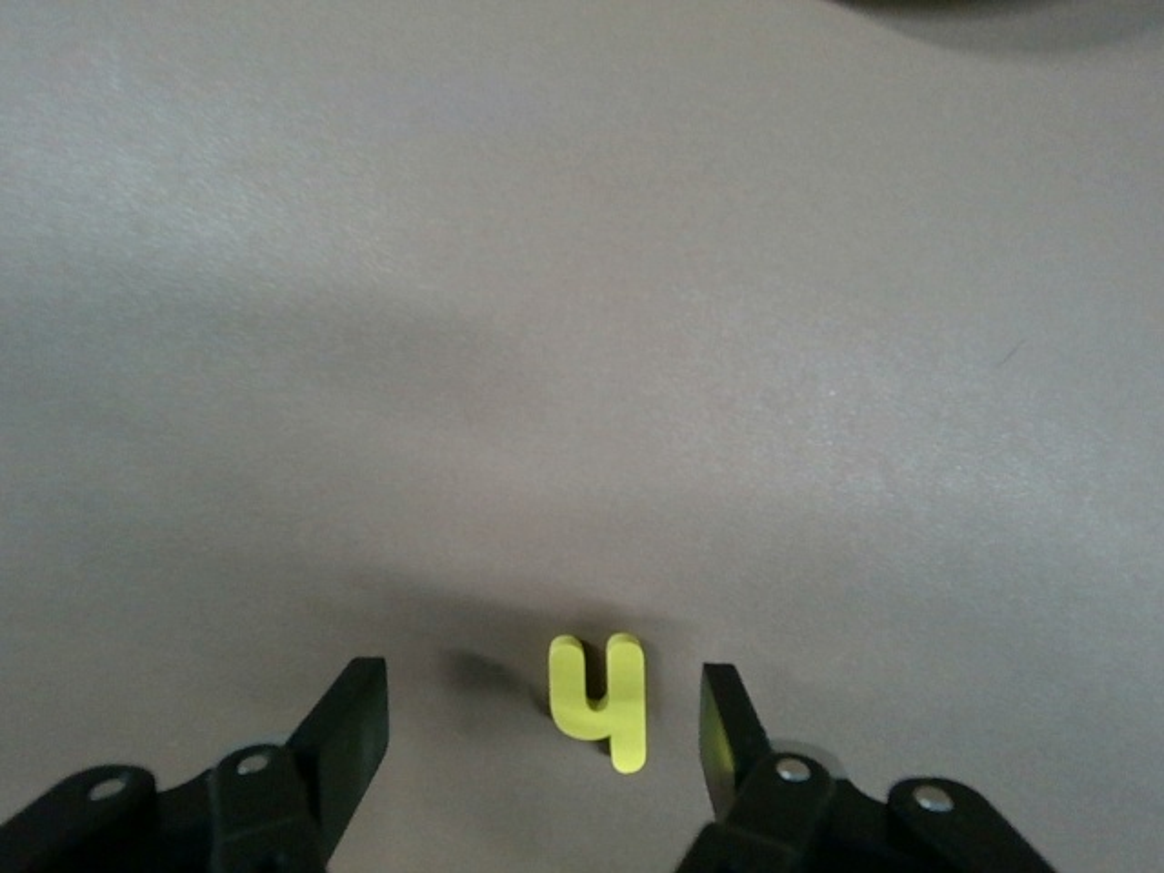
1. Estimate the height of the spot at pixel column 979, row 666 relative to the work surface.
0 mm.
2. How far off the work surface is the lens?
172 mm.
